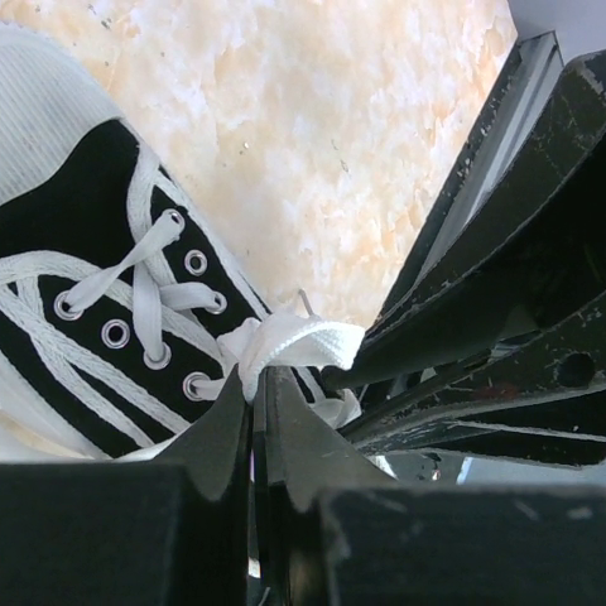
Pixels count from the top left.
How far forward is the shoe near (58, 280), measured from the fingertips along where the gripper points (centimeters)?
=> 2.6cm
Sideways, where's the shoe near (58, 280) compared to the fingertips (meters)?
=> 0.059m to the left
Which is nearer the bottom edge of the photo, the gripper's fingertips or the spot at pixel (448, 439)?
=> the spot at pixel (448, 439)
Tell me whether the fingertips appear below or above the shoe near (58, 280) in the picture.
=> below
